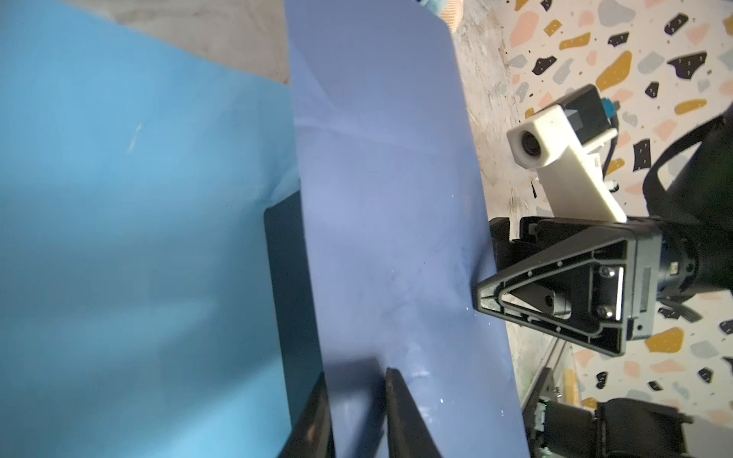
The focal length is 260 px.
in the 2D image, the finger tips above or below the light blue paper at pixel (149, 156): below
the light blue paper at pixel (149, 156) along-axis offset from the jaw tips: 2.3 in
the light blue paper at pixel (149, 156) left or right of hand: left
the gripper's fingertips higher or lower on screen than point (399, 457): higher
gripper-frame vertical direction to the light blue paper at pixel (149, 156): up
